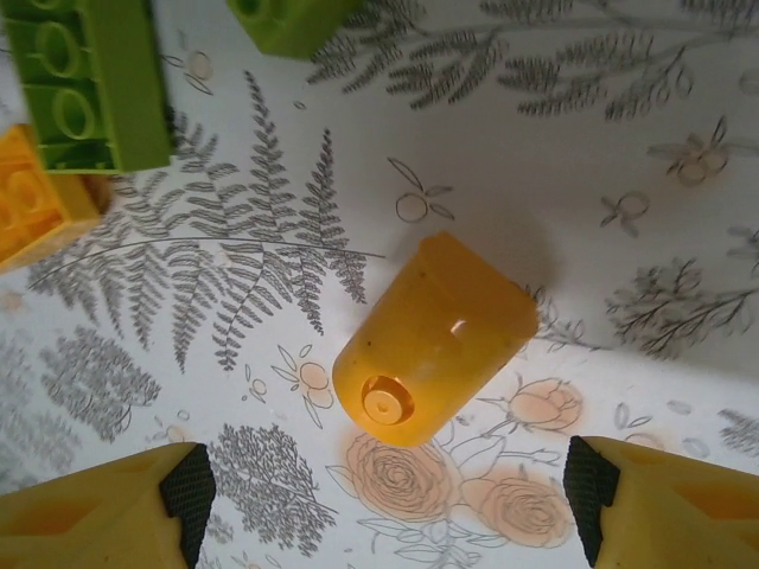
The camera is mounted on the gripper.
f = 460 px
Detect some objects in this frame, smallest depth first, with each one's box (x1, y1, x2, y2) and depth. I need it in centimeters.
- orange plastic toy block: [333, 232, 537, 447], 9.6 cm
- green toy brick: [227, 0, 363, 59], 10.0 cm
- green toy brick: [0, 0, 172, 174], 12.3 cm
- orange plastic toy block: [0, 126, 101, 273], 14.7 cm

